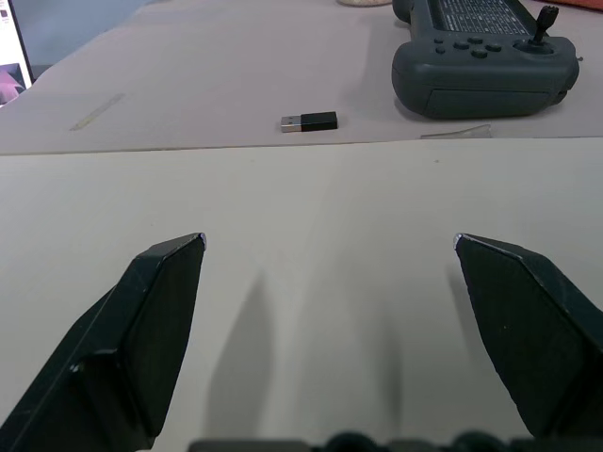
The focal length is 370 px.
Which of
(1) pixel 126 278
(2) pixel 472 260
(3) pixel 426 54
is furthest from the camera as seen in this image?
(3) pixel 426 54

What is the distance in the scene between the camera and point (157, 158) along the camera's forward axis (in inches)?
8.55

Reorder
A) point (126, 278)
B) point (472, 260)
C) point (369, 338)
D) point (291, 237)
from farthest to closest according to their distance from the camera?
point (291, 237) > point (369, 338) > point (472, 260) > point (126, 278)

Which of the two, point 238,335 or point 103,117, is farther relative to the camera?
point 103,117

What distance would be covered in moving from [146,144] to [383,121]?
14.7cm

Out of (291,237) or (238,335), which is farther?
(291,237)

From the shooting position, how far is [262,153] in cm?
20.9

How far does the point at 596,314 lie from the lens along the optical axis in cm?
6.2

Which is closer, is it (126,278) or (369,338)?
(126,278)

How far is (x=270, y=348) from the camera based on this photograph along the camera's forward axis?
0.401ft

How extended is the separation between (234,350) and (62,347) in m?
0.07

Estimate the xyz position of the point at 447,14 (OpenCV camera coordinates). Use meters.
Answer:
(0.108, -0.158, 0.270)

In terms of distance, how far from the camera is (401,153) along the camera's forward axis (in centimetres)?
19.5

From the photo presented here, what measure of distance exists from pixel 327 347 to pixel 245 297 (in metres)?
0.04

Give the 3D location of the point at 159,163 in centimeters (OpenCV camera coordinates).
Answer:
(-8.1, -3.7, 21.3)

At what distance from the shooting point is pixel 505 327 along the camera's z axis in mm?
79

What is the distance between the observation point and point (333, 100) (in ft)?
0.81

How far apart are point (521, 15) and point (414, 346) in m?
0.27

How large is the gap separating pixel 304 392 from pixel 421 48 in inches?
7.33

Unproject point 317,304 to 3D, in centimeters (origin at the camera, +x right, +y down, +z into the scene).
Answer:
(0.6, 2.7, 13.2)

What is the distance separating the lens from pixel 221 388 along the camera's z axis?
114 millimetres

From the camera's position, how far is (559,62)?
0.609ft
